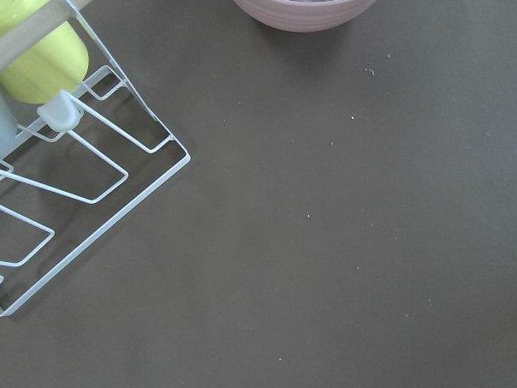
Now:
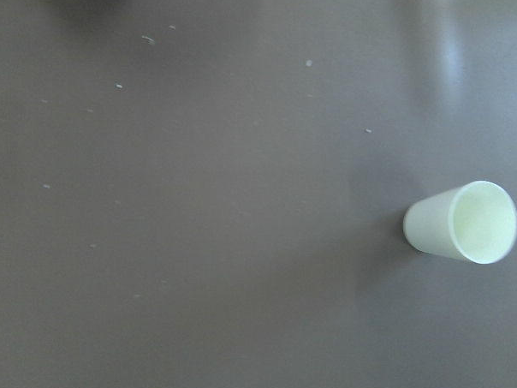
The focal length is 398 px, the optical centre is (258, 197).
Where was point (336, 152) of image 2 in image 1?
out of view
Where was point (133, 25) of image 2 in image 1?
[355, 60]
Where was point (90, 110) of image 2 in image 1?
[329, 143]
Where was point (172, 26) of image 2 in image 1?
[389, 55]
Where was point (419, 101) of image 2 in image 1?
out of view
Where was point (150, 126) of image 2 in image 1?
[384, 150]
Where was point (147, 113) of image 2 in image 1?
[380, 139]
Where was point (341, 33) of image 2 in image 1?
out of view
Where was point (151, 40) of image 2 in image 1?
[372, 71]
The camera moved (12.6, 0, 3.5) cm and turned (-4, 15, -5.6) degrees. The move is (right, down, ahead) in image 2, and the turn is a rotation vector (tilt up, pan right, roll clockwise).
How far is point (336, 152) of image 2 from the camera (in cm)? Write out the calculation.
In image 1: out of view, so can't triangulate
Depth ~ 41.9 cm
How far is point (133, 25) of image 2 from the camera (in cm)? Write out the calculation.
In image 1: (355, 60)
Lens distortion: small
With the camera's turn undone = (355, 60) rotated by (4, -15, 5.6) degrees = (264, 38)
Parallax in x = 264 - 133 = 131 px
Pixels from centre = 264 - 258 = 6 px
Depth = (focal length * move right - pixels from centre * move ahead) / parallax = (398 * 12.6 - 6 * 3.5) / 131 = (5014.8 - 21) / 131 = 4993.8 / 131 = 38.1 cm
